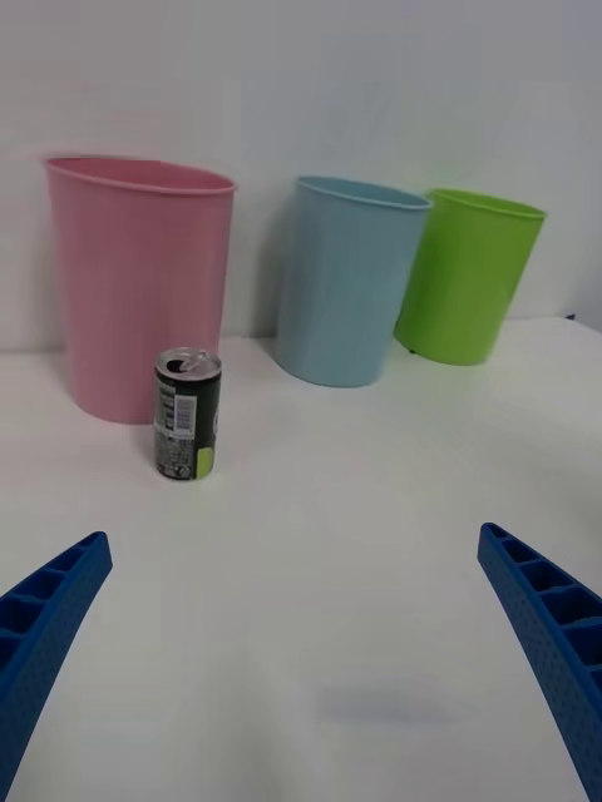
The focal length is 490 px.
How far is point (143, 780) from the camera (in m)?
0.24
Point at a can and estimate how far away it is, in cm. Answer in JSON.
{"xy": [187, 389], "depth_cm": 37.6}
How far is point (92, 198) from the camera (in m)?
0.37
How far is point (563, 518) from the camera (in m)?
0.45
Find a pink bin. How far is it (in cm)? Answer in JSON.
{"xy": [137, 260], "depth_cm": 39.9}
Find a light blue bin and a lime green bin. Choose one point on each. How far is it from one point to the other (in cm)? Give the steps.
Light blue bin: at (350, 263), depth ≈ 53.4 cm
Lime green bin: at (469, 263), depth ≈ 66.3 cm
Gap in the image plane ≈ 17.8 cm
Depth gap = 66.3 − 53.4 = 12.9 cm
Distance = √(gap in the image plane² + depth gap²) = √(17.8² + 12.9²) = 22.0 cm
